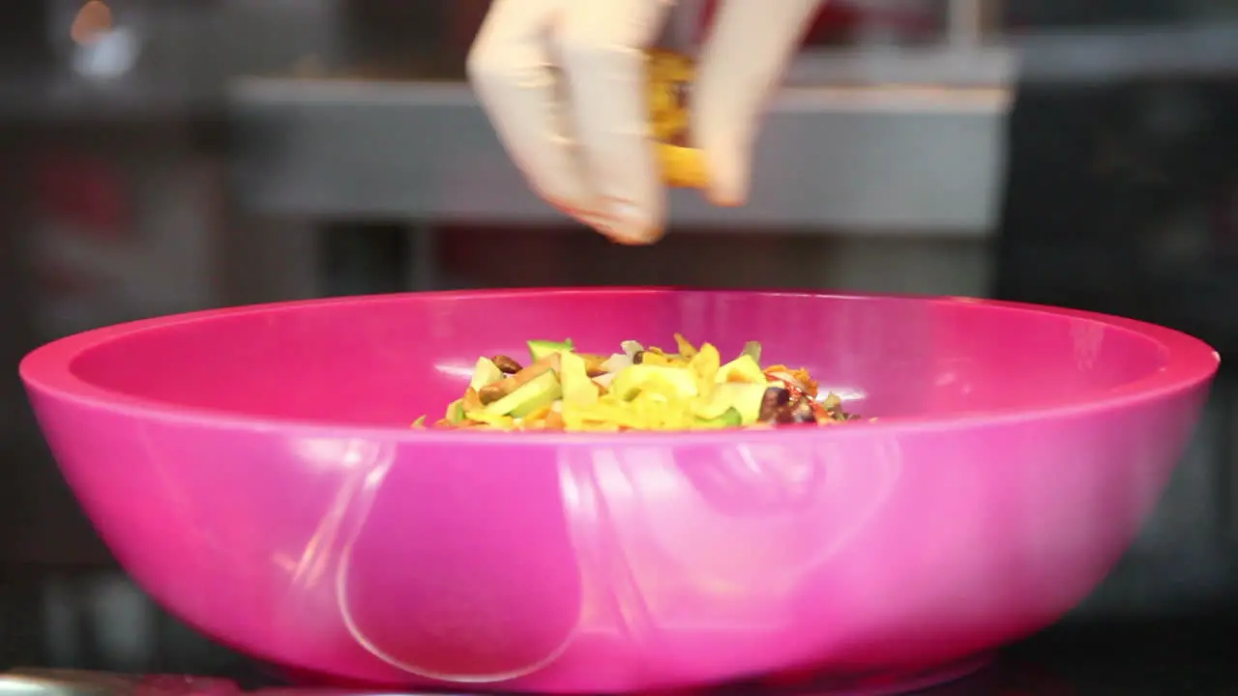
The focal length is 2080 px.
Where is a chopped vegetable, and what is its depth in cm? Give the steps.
Pixel: (636, 391)
Endpoints: (414, 423), (834, 394)
Apparent size = √((834 - 414)² + (423 - 394)²) = 421 px
Actual size ≈ 10.7 cm
Depth = focal length × actual size / apparent size = 2080 × 10.7 / 421 = 52.9 cm
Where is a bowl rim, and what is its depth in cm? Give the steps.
Pixel: (62, 382)
Endpoints: (27, 382), (1215, 373)
Apparent size = √((1215 - 27)² + (382 - 373)²) = 1188 px
Actual size ≈ 25.7 cm
Depth = focal length × actual size / apparent size = 2080 × 25.7 / 1188 = 45.0 cm
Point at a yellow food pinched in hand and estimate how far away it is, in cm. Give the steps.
Pixel: (673, 120)
Endpoints: (663, 51), (684, 188)
Apparent size = √((684 - 663)² + (188 - 51)²) = 139 px
Actual size ≈ 3.5 cm
Depth = focal length × actual size / apparent size = 2080 × 3.5 / 139 = 52.4 cm
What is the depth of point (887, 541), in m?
0.432
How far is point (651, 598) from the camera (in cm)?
43.0
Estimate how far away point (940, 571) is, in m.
0.438
